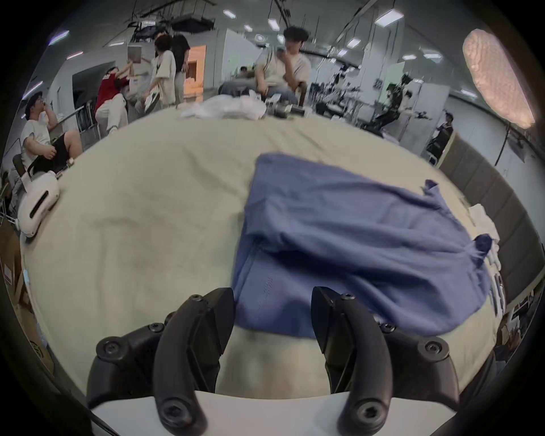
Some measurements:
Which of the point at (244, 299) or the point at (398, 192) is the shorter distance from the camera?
the point at (244, 299)
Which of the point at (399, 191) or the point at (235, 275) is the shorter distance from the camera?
the point at (235, 275)
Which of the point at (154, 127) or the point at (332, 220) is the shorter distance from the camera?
the point at (332, 220)
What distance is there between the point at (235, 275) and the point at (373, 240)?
161 mm
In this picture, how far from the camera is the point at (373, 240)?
171 mm
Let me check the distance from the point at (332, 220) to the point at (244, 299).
130 mm
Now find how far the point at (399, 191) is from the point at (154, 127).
744 mm
